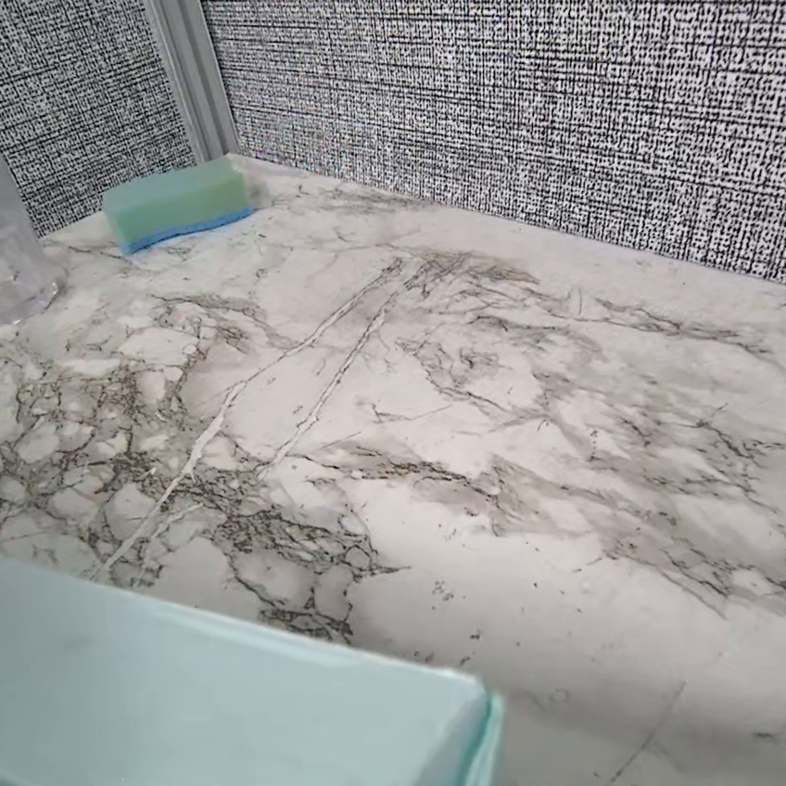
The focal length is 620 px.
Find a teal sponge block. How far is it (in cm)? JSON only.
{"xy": [179, 200], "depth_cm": 50.4}
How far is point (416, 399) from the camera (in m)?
0.329
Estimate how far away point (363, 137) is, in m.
0.577
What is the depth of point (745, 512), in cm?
25.1
